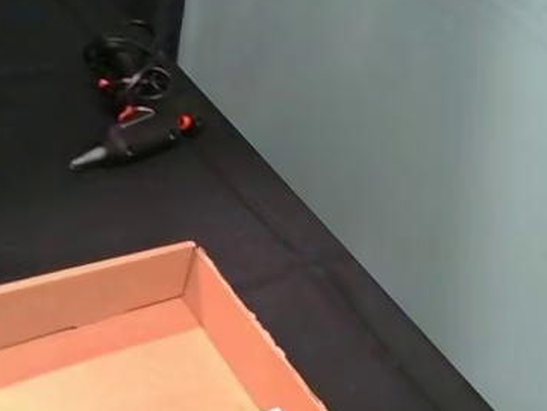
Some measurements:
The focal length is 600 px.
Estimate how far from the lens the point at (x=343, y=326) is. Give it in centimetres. 36.9 centimetres.
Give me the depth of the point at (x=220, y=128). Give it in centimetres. 50.8 centimetres.
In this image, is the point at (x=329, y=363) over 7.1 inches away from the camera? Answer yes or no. Yes.
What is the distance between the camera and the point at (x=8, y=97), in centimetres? 44.9 centimetres.
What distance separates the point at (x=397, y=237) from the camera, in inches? 30.0 inches.
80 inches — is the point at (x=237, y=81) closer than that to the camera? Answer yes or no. Yes.
